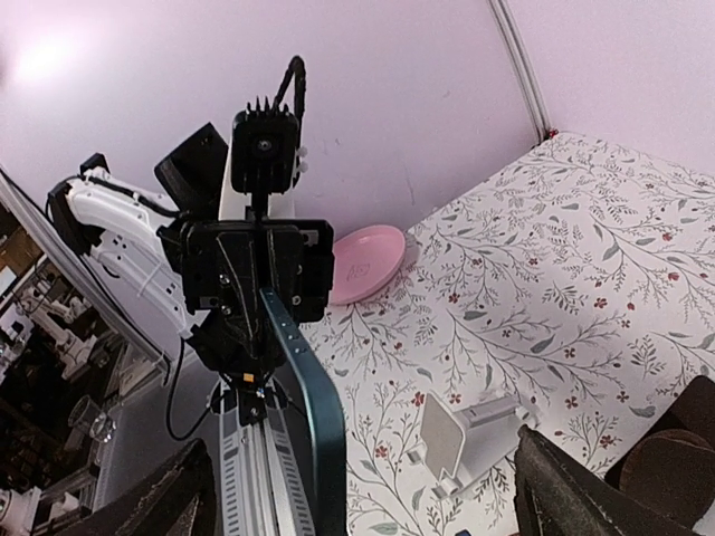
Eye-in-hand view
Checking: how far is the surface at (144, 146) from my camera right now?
59.5 cm
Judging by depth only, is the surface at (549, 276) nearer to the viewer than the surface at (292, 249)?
no
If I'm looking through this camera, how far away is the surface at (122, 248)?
45.0 cm
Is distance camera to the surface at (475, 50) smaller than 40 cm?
no
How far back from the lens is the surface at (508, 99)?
74.5 cm
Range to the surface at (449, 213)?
70.1 cm
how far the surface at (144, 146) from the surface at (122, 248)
25.0 cm
